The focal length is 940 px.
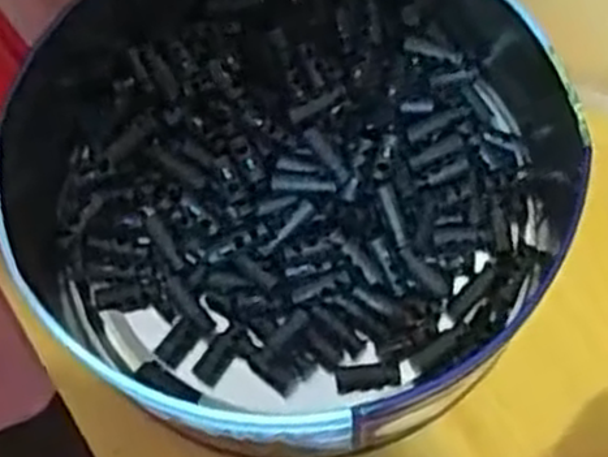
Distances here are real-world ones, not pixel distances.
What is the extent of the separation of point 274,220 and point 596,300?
131 mm

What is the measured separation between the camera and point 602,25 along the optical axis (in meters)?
0.413

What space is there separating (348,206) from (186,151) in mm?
65

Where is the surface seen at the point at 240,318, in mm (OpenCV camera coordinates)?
(-24, 33, 359)

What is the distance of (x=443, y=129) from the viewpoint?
37.3 cm

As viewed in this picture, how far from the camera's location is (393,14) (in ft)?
1.225

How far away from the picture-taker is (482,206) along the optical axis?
14.44 inches

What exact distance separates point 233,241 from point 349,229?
0.143ft

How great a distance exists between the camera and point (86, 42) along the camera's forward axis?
1.196 ft

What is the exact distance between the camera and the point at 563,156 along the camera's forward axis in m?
0.381

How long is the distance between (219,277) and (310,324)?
0.039m

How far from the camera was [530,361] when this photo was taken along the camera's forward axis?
36.0 centimetres

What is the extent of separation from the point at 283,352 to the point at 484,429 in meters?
0.081

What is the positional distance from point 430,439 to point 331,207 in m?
0.094

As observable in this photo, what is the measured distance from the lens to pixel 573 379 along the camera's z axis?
0.359 m

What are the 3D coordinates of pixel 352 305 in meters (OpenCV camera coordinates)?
(0.019, 0.029, 0.355)

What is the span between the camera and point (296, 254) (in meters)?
0.354

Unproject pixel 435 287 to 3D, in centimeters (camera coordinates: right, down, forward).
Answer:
(5.1, 2.2, 36.1)
